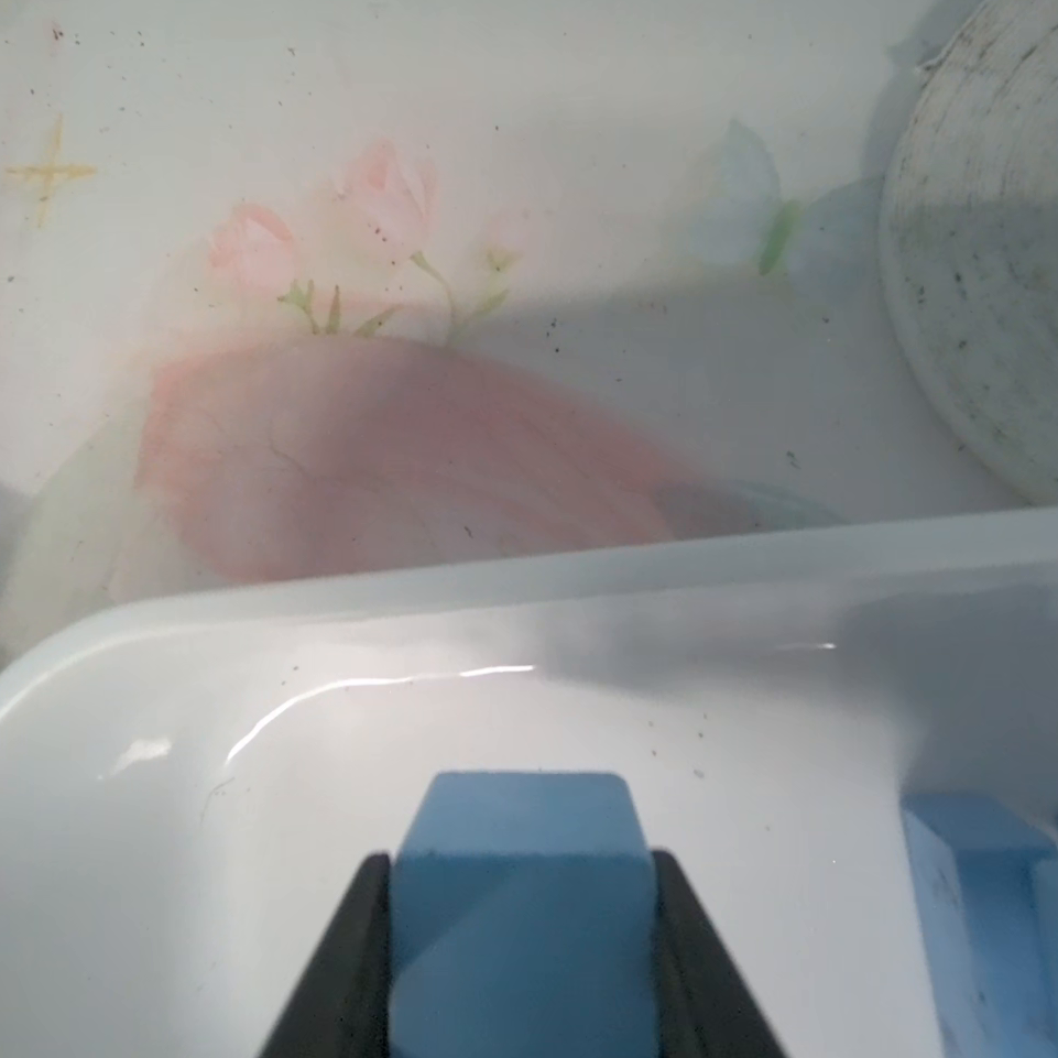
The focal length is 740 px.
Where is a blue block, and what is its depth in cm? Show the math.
Location: (525, 863)
Endpoints: (391, 934), (651, 934)
Size in pixels = 651 - 391 = 260 px
Physical size ≈ 2.7 cm
Depth = focal length * physical size / size in pixels = 740 * 2.7 / 260 = 7.7 cm
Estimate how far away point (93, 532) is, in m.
0.187
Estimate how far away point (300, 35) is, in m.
0.199
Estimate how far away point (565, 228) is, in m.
0.175
